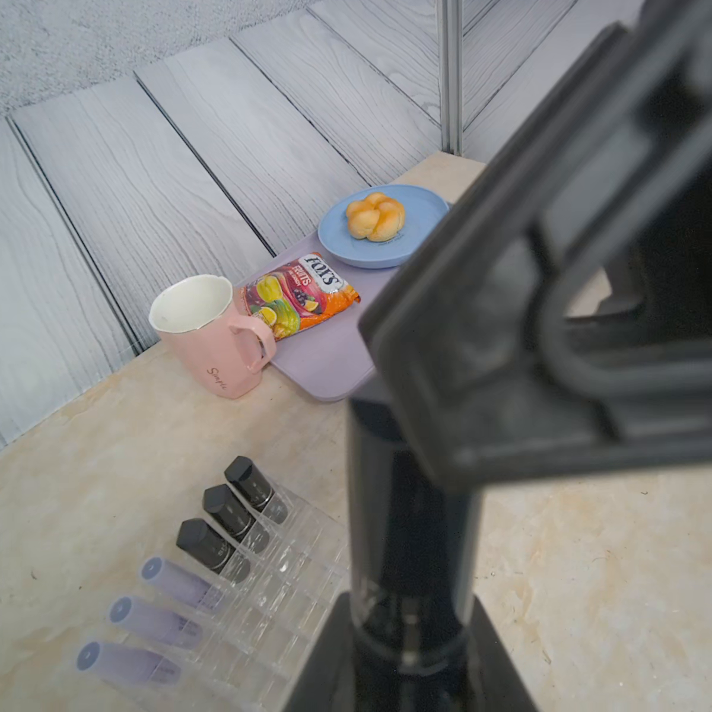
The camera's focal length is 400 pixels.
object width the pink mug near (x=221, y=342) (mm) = 74
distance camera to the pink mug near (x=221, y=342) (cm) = 39.3
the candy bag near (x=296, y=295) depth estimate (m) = 0.484
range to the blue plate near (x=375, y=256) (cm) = 54.5
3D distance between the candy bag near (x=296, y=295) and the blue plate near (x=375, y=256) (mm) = 128
